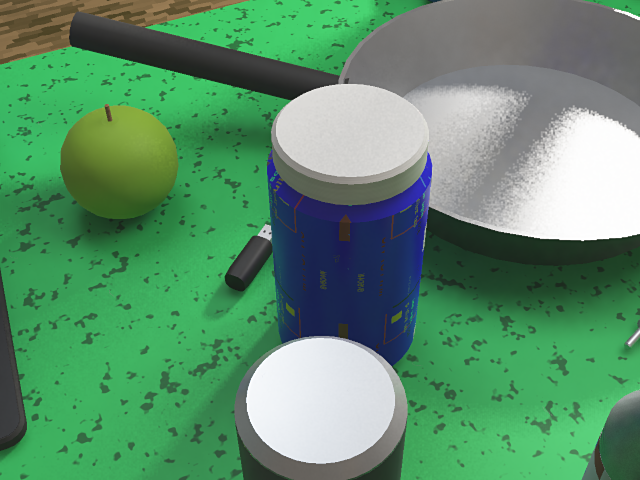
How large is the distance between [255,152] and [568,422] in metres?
0.256

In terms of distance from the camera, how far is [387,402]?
0.259 metres

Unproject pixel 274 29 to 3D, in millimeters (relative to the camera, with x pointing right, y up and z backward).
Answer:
(-34, 159, -650)

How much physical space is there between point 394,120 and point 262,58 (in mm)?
195

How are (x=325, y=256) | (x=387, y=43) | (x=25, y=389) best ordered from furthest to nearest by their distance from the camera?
(x=387, y=43)
(x=25, y=389)
(x=325, y=256)

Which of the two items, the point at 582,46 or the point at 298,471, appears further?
the point at 582,46

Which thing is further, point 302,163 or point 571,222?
point 571,222

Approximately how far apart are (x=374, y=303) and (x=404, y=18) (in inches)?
10.47

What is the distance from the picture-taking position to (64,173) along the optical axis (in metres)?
0.479

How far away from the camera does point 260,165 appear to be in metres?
0.541

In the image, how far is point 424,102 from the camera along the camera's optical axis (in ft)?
1.895

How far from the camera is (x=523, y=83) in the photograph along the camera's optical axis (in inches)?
23.28

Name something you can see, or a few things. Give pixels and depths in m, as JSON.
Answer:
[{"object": "pan", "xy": [487, 108], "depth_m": 0.572}]

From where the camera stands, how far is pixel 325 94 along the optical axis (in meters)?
0.369

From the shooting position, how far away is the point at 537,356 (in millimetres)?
435

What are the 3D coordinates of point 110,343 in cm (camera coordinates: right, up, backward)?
(-10.8, -5.3, -44.4)

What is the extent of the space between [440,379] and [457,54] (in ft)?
0.875

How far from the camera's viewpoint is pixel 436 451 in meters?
0.398
